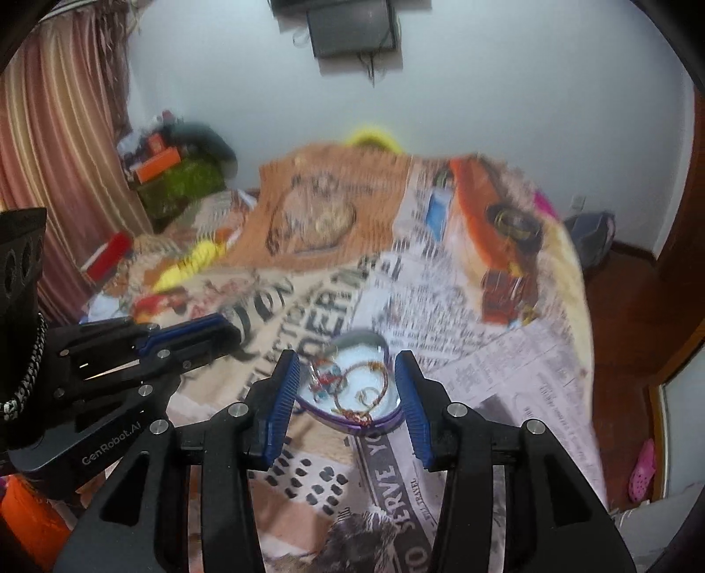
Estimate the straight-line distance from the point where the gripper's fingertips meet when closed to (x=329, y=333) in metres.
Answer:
0.173

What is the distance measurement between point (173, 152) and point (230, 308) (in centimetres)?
136.3

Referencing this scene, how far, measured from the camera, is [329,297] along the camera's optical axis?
32.5cm

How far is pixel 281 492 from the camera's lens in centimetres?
17.5

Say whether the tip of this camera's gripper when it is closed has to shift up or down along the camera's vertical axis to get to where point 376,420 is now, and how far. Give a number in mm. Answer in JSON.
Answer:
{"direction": "down", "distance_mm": 63}

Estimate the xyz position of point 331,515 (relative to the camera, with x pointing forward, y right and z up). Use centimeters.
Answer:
(15.8, -0.9, -17.4)

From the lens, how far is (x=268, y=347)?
0.294 metres

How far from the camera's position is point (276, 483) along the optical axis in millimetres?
180

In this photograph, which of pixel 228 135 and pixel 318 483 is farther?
pixel 228 135

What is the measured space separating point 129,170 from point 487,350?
194.8 centimetres

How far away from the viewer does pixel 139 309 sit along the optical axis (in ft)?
1.250

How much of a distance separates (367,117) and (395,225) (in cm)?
100.0

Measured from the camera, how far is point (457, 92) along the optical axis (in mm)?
924

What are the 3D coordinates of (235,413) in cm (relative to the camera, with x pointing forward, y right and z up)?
(7.4, -3.3, -3.8)

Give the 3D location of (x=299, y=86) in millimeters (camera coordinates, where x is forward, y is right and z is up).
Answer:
(1104, -224, 1056)

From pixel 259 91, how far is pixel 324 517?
5.507 feet

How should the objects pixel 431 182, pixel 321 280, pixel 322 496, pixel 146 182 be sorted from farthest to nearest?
pixel 146 182
pixel 431 182
pixel 321 280
pixel 322 496

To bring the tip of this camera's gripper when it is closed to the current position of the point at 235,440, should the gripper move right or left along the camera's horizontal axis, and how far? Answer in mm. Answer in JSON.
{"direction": "left", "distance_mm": 31}

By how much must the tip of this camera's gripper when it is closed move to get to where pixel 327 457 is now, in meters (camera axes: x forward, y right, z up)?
(0.072, -0.014, -0.105)

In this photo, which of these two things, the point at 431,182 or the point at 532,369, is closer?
the point at 532,369

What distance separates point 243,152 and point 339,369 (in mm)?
1662

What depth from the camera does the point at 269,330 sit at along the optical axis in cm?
30.8

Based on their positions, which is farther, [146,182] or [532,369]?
[146,182]

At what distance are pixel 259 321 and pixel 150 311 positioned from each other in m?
0.208

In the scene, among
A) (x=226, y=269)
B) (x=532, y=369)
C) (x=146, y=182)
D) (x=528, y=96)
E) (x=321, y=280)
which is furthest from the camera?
(x=146, y=182)

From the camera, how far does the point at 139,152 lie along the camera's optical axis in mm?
1150

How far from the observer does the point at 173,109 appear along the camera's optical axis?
1.293 m
